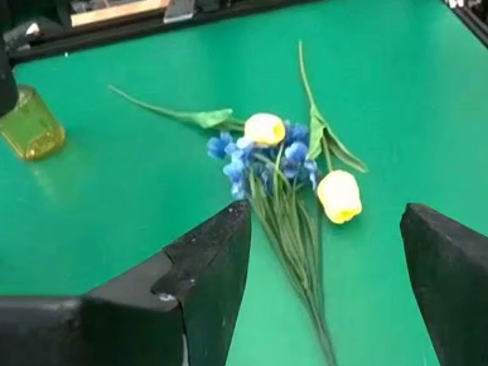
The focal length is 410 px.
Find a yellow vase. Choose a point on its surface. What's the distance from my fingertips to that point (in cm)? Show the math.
Where the fingertips would meet: pixel (320, 223), depth ≈ 11.0 cm
Yellow vase: pixel (25, 128), depth ≈ 49.0 cm
Ahead = object depth - fingertip depth = 49.0 - 11.0 = 38.0 cm
Right of the fingertips ≈ -32.1 cm
Down from the fingertips ≈ -4.8 cm
Total distance = sqrt(ahead^2 + right^2 + down^2) = sqrt(38.0^2 + (-32.1)^2 + (-4.8)^2) = 50.0 cm
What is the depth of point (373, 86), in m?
0.51
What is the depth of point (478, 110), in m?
0.45
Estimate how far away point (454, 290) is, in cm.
7.7
